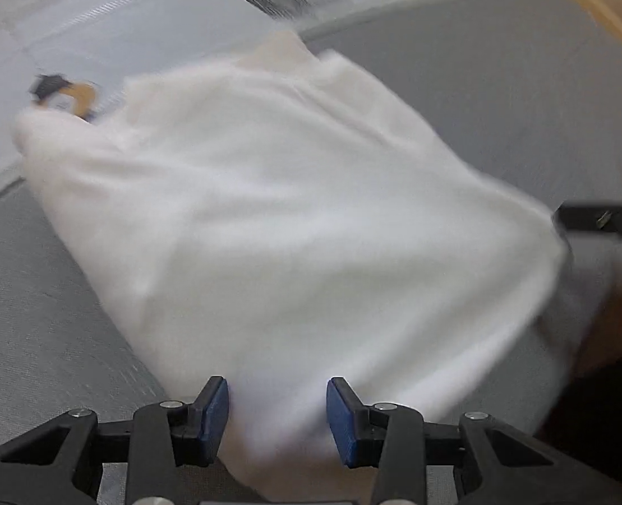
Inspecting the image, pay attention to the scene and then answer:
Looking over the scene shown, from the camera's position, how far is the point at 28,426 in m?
0.168

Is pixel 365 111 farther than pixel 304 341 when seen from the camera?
Yes

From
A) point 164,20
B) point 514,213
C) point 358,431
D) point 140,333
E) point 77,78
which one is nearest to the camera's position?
point 358,431

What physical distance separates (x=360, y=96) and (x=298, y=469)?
0.671ft

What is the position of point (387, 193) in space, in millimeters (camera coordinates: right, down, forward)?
(38, -29, 204)

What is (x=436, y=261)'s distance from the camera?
7.45 inches

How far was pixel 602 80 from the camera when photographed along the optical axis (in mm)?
481

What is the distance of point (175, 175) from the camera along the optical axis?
178 millimetres

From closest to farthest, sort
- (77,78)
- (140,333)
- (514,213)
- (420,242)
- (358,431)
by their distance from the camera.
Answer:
(358,431) → (140,333) → (420,242) → (514,213) → (77,78)

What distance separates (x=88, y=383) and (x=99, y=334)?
27 millimetres

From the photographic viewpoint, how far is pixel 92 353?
0.193m

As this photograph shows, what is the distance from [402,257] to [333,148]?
70mm

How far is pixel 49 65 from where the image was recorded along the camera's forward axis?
0.901 ft

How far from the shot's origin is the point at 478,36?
0.416m

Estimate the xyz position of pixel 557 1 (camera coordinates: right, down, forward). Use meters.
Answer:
(0.479, -0.490, 0.593)

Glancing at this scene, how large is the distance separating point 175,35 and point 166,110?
15.2cm

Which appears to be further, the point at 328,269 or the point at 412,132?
the point at 412,132

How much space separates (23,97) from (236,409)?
0.950ft

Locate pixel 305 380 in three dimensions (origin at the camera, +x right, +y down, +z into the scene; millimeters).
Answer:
(-2, 49, 156)

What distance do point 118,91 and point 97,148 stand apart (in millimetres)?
127

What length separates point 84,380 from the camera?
0.608ft

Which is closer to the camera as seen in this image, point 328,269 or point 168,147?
point 328,269

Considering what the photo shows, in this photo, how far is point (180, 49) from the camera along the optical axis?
0.986ft
